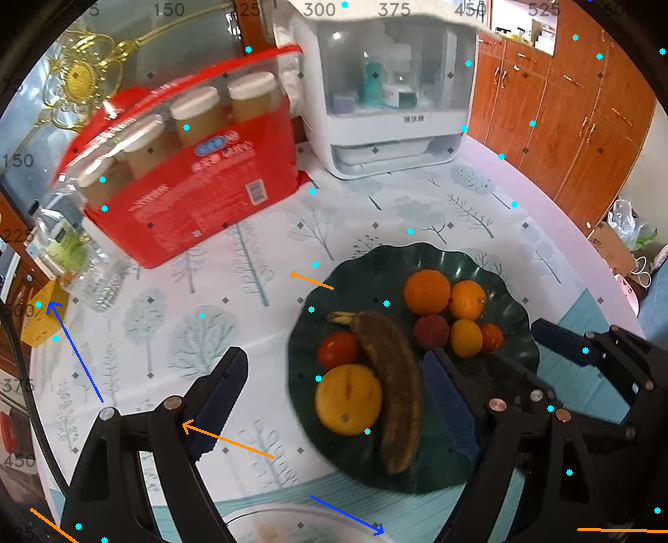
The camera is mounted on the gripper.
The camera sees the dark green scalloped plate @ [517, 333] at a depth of 20.5 cm.
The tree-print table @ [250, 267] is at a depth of 30.2 cm.
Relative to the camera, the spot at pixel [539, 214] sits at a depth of 31.6 cm.
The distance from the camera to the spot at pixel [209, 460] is 18.7 cm.
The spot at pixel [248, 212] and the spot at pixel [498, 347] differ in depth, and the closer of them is the spot at pixel [498, 347].
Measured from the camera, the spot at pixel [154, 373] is 23.6 cm away.
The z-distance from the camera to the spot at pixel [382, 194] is 35.2 cm.
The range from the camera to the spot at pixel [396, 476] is 16.0 cm.
